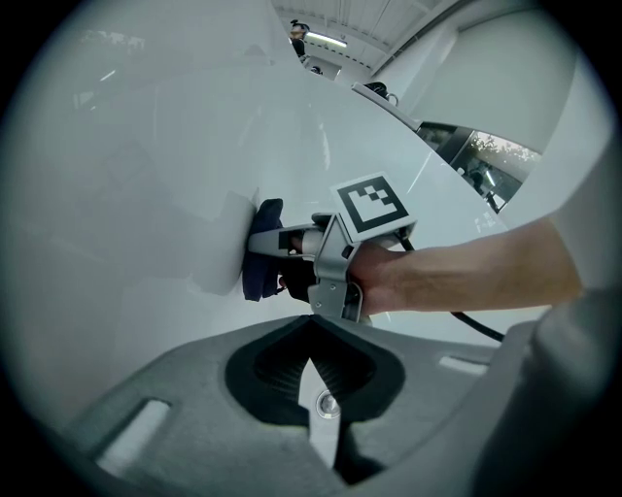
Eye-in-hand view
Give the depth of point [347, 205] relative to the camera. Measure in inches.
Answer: 5.0
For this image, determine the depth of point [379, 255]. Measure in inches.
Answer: 5.2
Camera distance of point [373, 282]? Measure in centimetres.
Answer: 13.2
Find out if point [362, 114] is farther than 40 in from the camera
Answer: Nope
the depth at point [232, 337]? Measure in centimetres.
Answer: 7.0
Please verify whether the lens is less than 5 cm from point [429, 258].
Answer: Nope
